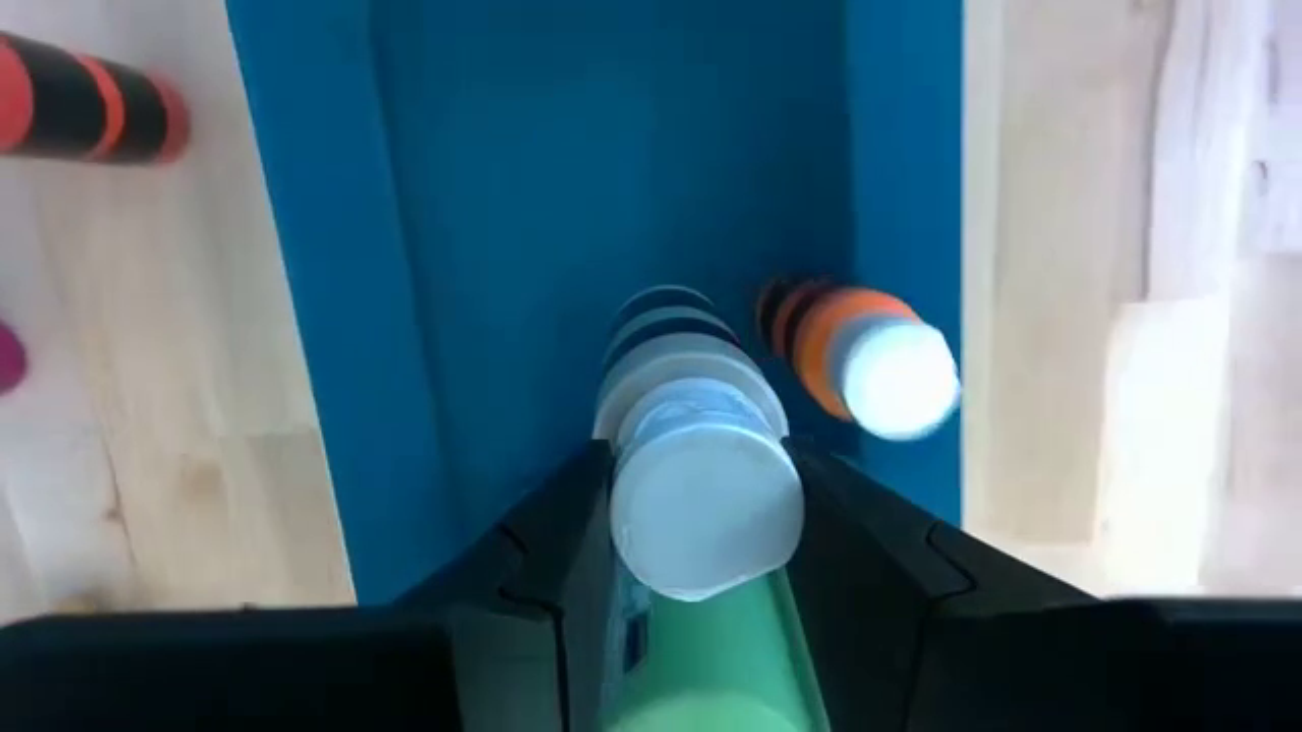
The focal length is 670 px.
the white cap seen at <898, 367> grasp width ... 2.5 cm
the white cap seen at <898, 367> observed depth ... 14.6 cm
